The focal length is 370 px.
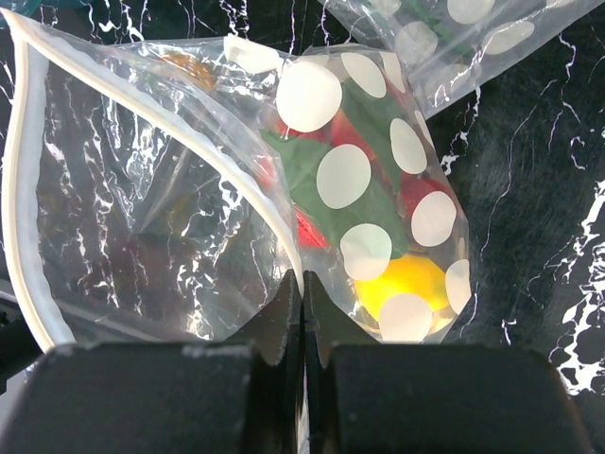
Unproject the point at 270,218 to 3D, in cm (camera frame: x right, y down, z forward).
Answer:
(-1.2, -0.4, 12.1)

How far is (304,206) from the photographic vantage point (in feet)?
0.537

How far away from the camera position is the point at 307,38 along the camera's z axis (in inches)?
11.18

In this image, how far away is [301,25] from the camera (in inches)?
11.13

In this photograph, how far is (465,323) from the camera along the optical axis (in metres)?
0.312

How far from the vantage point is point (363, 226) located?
0.568ft

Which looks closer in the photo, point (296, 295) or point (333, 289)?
point (296, 295)

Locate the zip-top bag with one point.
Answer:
(141, 188)

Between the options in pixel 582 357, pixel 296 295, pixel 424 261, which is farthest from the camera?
pixel 582 357

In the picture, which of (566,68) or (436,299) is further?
(566,68)

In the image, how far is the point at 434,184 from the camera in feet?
0.634

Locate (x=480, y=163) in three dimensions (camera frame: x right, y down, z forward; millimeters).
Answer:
(129, -50, 272)

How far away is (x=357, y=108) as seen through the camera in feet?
0.571

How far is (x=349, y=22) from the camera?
27.0 centimetres

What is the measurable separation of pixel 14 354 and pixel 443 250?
0.525m

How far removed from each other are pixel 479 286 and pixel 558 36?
7.19 inches

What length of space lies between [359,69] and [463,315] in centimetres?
22.6

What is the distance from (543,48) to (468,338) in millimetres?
225
